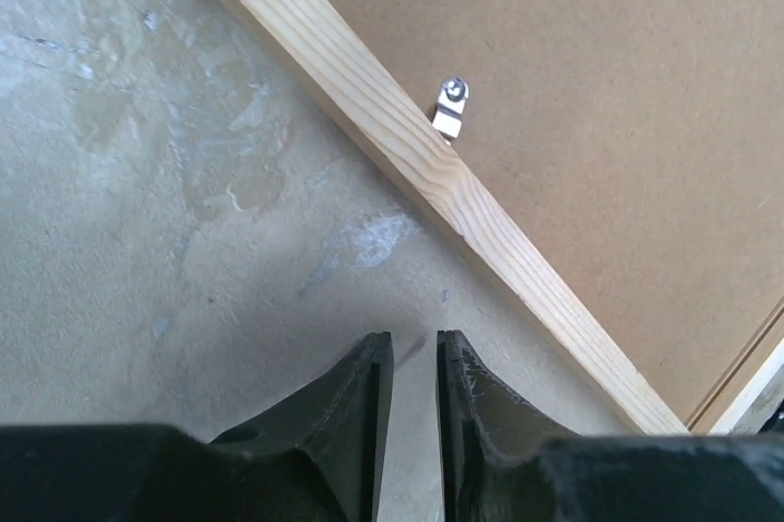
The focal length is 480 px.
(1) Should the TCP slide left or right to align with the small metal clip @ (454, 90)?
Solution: Right
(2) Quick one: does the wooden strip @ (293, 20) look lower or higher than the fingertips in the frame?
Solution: Higher
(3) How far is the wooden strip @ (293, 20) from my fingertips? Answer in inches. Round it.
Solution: 4 in
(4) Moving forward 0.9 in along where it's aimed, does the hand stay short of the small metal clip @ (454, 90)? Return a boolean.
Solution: True
